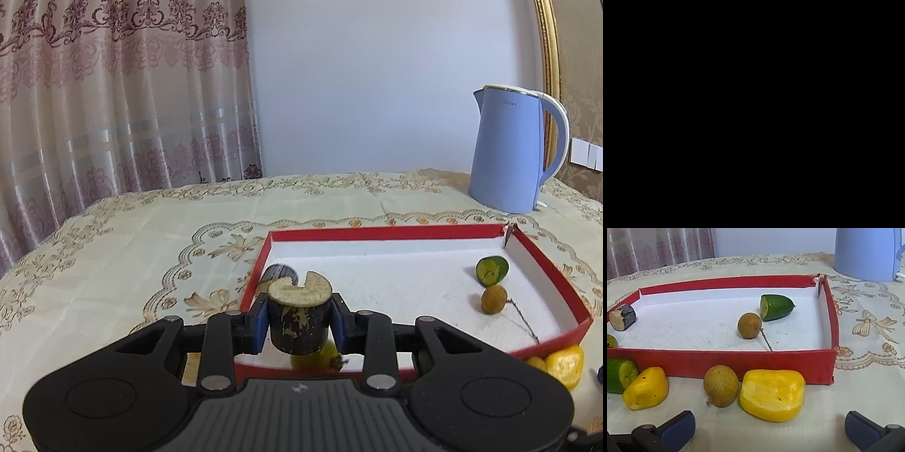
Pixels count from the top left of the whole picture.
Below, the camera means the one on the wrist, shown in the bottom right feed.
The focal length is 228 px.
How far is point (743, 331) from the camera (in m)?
0.238
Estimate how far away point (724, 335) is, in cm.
25.5
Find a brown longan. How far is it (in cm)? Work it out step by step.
Pixel: (749, 325)
Edge pixels: (749, 312), (750, 338)
Apparent span = √((750 − 749)² + (338 − 312)²) = 26 px
True span ≈ 2.8 cm
Depth = focal length × true span ÷ apparent span = 228 × 2.8 ÷ 26 = 24.6 cm
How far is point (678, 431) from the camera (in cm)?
10.6
